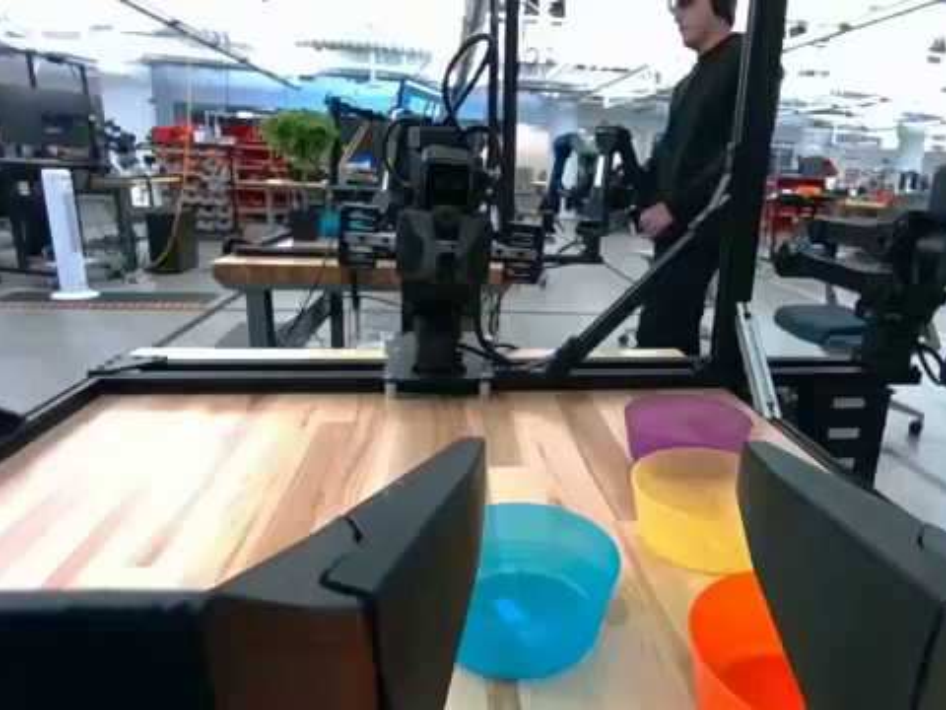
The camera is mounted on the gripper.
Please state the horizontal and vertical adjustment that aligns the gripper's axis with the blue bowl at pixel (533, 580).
32 millimetres left, then 216 millimetres down

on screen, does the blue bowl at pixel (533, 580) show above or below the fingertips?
below

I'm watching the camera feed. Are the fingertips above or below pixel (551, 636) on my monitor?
above

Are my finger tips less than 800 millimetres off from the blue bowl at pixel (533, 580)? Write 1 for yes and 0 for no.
1

